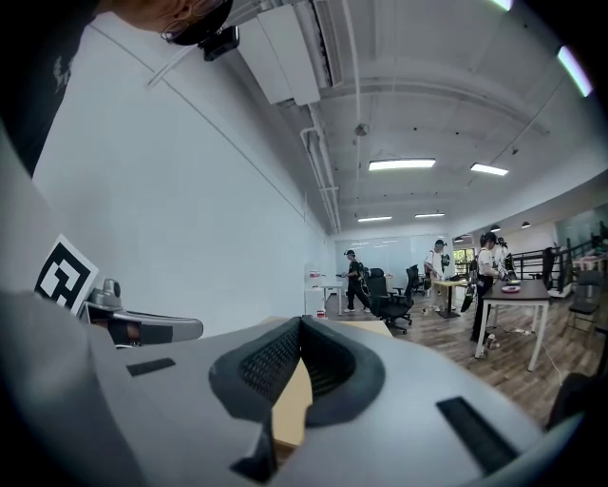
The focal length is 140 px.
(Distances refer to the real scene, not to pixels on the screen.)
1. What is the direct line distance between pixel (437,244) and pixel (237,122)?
13.2 feet
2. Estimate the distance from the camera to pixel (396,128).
6.1 feet
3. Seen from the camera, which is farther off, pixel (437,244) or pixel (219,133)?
pixel (437,244)
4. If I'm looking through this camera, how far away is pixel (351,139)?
7.3 feet
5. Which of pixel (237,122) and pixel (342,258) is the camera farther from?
pixel (342,258)
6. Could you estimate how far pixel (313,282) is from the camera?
7.5 feet
